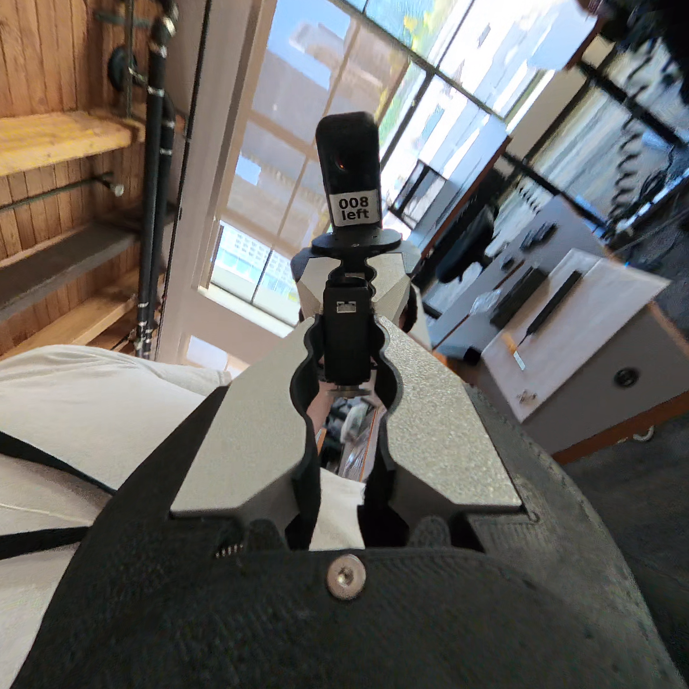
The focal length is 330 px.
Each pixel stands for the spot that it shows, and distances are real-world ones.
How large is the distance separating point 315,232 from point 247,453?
4430 mm

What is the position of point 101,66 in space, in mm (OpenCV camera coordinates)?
(-1914, -2186, 2674)

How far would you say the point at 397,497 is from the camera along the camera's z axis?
0.235ft

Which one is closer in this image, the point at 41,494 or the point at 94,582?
the point at 94,582

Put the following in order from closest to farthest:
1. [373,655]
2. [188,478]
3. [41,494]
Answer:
[373,655], [188,478], [41,494]

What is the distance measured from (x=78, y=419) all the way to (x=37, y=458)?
39mm

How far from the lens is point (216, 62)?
10.389 ft

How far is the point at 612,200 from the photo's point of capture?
1.79m

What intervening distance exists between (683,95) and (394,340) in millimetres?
2664

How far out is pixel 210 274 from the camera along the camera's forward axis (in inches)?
194.89

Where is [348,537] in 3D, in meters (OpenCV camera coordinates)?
(0.004, 0.159, 0.272)

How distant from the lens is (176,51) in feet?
10.36

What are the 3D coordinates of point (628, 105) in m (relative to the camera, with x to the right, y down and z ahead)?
(1.312, -1.101, 1.506)

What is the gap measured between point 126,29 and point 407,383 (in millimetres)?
3817

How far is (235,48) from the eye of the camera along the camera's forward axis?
3080 millimetres

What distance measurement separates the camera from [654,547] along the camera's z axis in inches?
35.74

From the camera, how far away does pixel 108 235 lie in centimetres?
336.9

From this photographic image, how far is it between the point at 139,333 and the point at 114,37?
3119 millimetres

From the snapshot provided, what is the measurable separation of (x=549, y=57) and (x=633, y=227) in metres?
0.86

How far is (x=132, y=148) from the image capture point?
3424 mm

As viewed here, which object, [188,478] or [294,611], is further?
[188,478]

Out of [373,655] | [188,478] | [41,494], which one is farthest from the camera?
[41,494]
